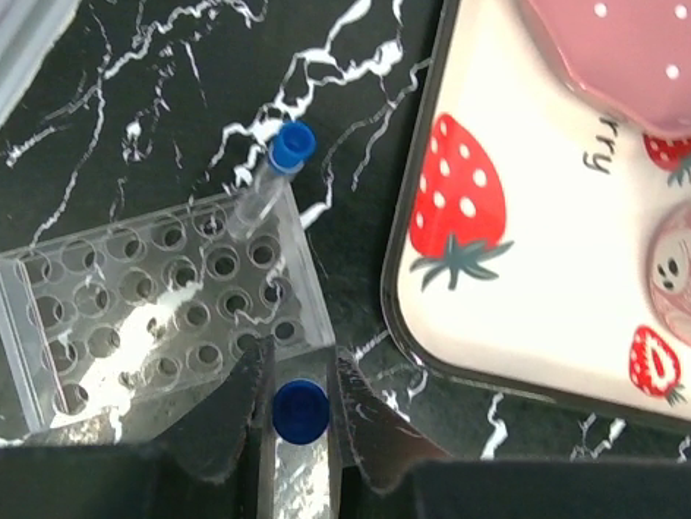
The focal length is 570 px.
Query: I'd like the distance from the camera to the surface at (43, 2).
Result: 0.267 meters
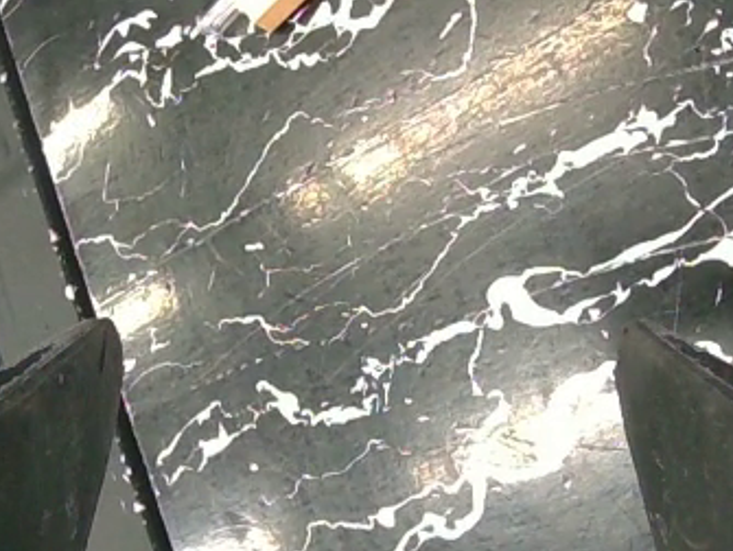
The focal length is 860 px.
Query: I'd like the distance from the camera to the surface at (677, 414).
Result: 0.120 meters
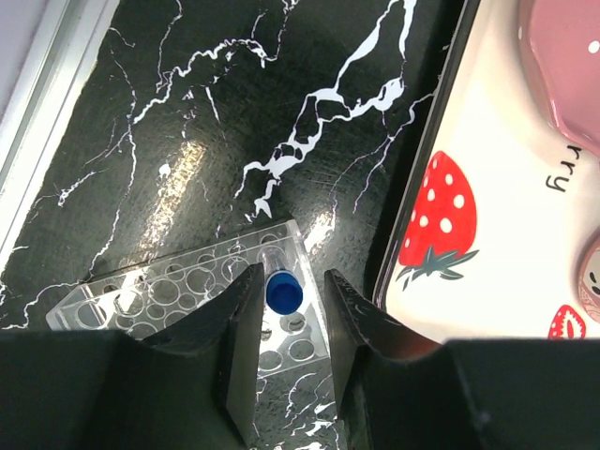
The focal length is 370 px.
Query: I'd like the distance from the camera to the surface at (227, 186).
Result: 0.205 meters
